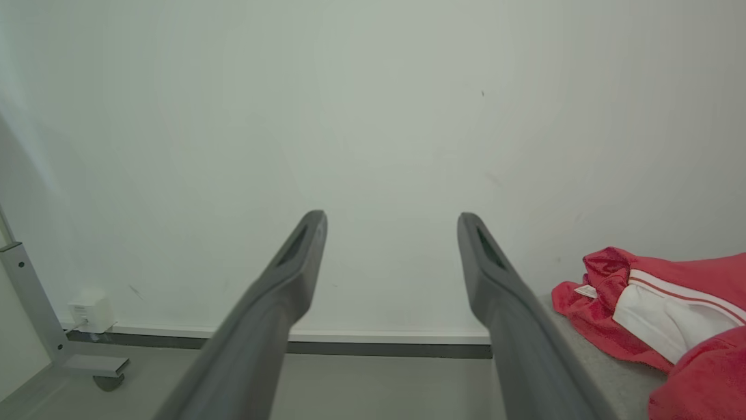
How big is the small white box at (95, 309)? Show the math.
Actual size ≈ 9.6 cm
Edges: (73, 318), (110, 305)
Size in the image = sqrt((110 - 73)^2 + (318 - 305)^2) = 39 px
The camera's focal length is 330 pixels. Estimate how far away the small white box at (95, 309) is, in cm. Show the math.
Depth = focal length * actual size / size in the image = 330 * 9.6 / 39 = 81.2 cm
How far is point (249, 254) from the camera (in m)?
0.761
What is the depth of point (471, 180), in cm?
64.0
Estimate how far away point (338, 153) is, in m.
0.656
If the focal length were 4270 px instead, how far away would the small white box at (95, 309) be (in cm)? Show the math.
Depth = focal length * actual size / size in the image = 4270 * 9.6 / 39 = 1051.1 cm
